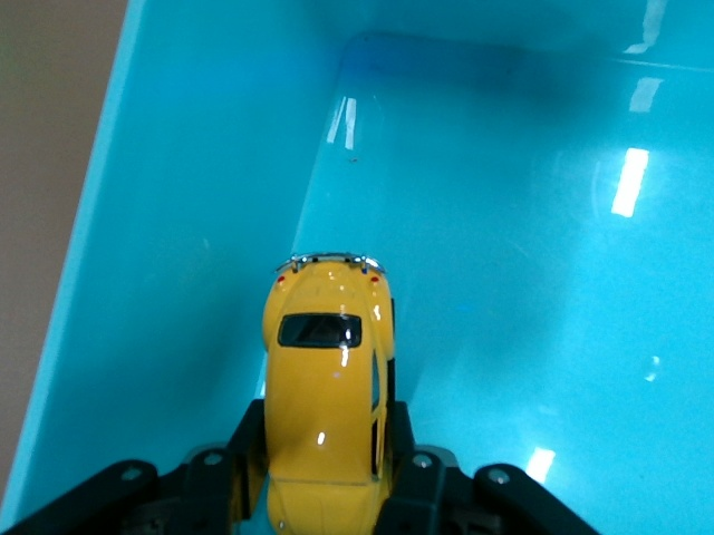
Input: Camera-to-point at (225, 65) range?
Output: 12.3 cm
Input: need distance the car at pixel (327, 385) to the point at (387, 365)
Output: 2.4 cm
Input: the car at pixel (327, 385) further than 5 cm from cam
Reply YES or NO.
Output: YES
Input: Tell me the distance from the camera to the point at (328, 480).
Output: 13.2 cm
